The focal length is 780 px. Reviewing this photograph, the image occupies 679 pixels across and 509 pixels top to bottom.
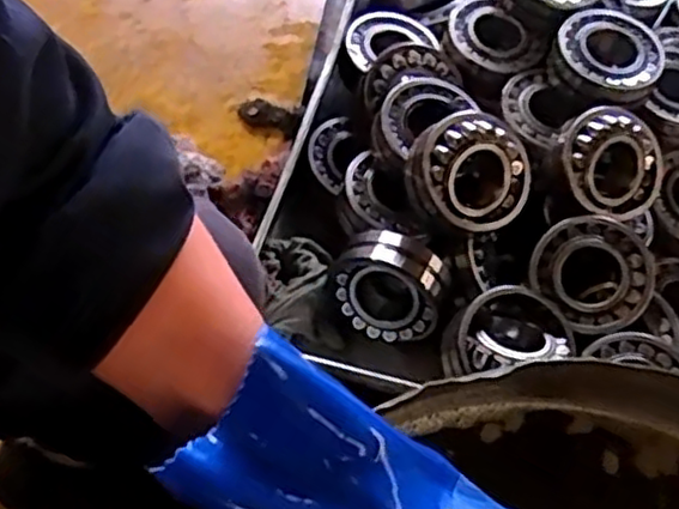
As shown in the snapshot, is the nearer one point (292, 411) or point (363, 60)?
point (292, 411)

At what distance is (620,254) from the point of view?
0.69 m

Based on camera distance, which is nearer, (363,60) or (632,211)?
(632,211)

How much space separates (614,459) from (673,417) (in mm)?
50

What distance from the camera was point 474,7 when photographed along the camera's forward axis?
81.3 centimetres

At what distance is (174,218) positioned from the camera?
0.34m

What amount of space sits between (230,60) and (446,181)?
0.44m

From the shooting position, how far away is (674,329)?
699 millimetres

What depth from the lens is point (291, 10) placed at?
42.05 inches

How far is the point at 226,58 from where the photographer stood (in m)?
1.01

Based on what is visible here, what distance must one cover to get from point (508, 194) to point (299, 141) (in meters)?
0.21

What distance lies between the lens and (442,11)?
0.84m

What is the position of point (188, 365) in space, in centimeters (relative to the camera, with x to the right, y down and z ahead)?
(-6.4, 4.8, 33.2)

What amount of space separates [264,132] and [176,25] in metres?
0.20

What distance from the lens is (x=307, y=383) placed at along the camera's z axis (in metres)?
0.31

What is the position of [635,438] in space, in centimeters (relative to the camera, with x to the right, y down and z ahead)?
(21.1, 13.2, 55.3)

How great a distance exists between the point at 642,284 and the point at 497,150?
0.17 meters

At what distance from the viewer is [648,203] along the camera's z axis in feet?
2.36

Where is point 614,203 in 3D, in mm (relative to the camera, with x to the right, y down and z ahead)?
(256, -48, 722)

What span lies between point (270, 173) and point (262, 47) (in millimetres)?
207

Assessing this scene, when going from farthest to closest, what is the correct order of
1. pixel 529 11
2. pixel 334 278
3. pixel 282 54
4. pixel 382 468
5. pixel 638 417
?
pixel 282 54, pixel 529 11, pixel 334 278, pixel 638 417, pixel 382 468

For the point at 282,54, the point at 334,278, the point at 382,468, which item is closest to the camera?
the point at 382,468
